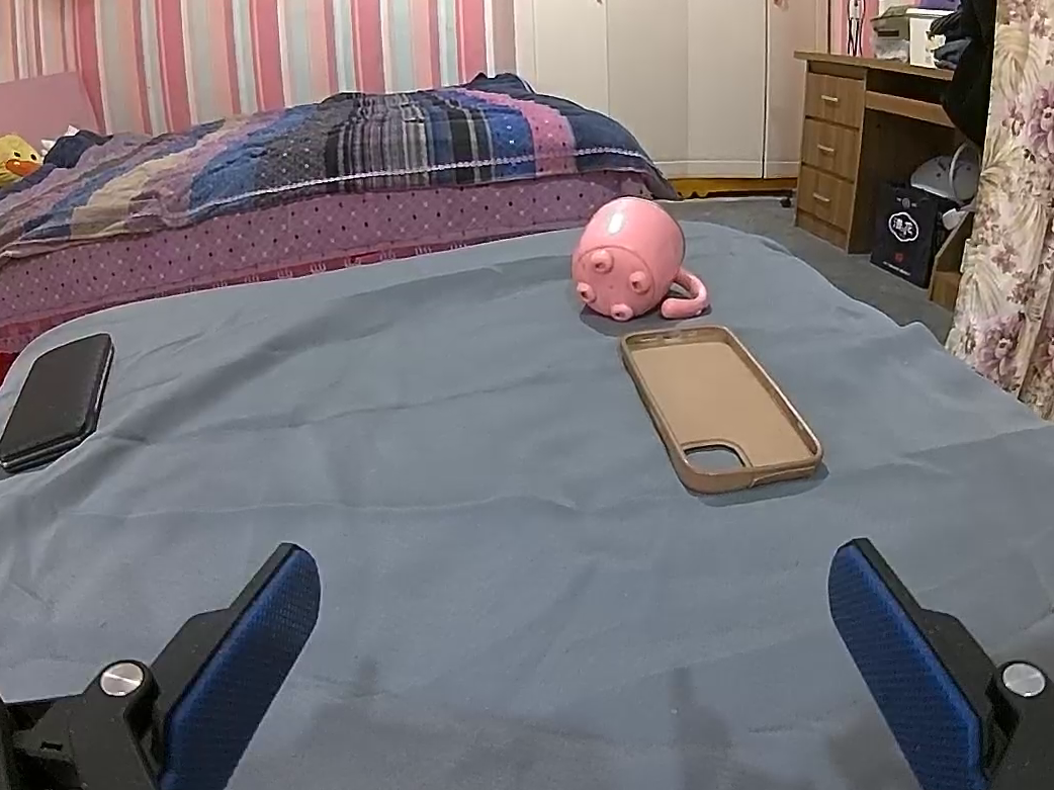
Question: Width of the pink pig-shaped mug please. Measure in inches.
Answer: Somewhere near 3.5 in.

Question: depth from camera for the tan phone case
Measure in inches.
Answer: Approximately 13.3 in.

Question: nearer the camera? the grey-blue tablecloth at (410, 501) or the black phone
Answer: The nearer one is the grey-blue tablecloth.

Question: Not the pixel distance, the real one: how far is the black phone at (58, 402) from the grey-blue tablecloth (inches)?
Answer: Looks like 11.4 in.

